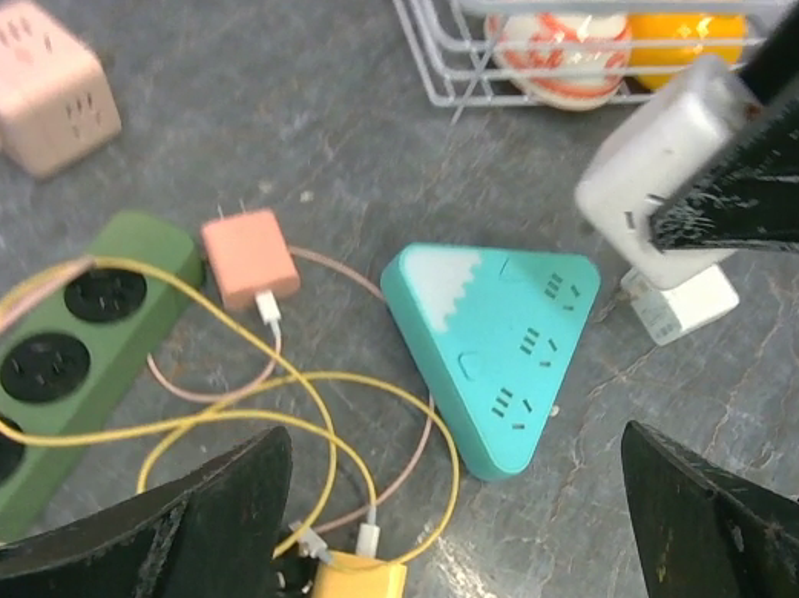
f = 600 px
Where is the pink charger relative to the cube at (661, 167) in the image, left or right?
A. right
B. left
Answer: B
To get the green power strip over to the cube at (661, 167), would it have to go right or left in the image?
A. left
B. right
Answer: B
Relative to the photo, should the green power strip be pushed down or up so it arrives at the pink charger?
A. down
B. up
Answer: B
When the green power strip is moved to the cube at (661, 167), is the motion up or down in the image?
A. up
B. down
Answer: A
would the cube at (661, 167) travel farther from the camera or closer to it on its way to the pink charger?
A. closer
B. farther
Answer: B
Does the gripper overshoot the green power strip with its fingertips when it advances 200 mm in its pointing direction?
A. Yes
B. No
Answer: A
